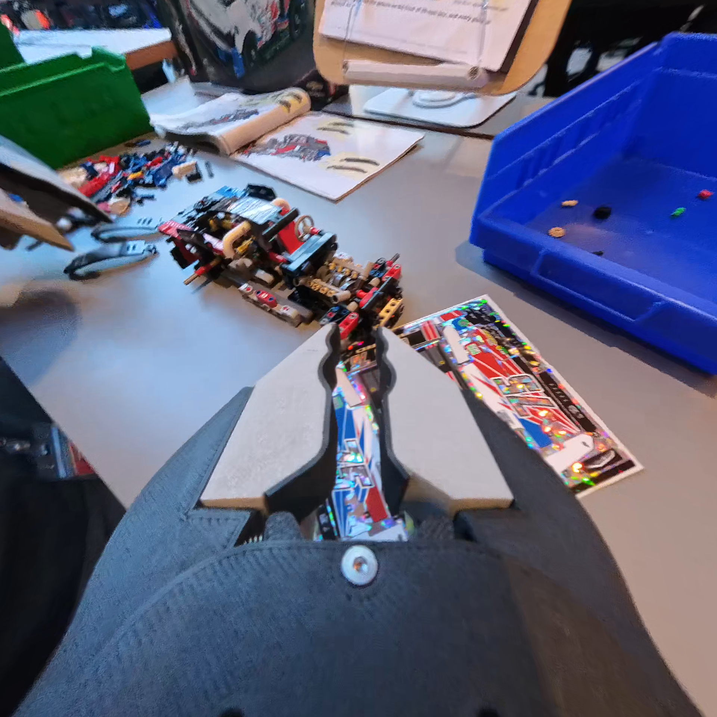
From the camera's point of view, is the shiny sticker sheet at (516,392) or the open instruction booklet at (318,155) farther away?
open instruction booklet

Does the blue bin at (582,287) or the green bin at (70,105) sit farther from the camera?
green bin

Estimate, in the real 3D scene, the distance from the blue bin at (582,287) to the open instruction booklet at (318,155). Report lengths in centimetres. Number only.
41.0

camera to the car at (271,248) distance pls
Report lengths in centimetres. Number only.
28.9

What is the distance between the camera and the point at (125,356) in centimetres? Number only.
27.1

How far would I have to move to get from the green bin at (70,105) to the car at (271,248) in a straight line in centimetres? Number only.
54.5

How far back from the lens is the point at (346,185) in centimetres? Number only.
39.6

